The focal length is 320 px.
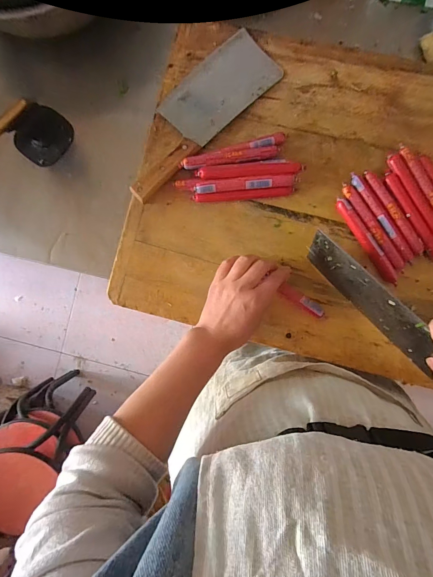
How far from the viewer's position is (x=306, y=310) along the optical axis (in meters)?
0.448

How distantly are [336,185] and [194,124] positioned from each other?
0.732 feet

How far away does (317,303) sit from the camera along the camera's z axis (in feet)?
1.469

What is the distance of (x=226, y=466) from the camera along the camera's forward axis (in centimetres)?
20.6

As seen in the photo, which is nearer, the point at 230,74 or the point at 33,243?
the point at 230,74

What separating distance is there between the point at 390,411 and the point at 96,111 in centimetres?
62.7

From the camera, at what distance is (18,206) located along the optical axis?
0.558 m

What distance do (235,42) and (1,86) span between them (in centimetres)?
44.1

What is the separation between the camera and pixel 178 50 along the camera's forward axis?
48.5 cm

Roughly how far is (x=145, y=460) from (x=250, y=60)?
531 millimetres

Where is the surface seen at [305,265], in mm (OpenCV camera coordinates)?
(126, -32, 458)

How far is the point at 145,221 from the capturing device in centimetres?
47.0

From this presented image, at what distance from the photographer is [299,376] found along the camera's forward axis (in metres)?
0.406

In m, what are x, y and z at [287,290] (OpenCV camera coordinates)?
(0.099, 0.003, 0.451)

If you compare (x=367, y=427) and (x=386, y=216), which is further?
(x=386, y=216)

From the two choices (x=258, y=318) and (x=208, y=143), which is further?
(x=208, y=143)

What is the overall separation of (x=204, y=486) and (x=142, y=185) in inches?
15.15

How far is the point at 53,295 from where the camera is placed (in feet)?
4.580

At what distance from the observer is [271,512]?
16.4 cm

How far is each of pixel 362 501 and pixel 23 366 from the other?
1547mm

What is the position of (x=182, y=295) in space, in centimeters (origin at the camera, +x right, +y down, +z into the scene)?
(-4.8, 1.0, 46.1)

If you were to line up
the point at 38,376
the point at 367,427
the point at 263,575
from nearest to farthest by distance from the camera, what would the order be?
the point at 263,575 < the point at 367,427 < the point at 38,376

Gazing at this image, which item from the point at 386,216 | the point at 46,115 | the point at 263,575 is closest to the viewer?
the point at 263,575
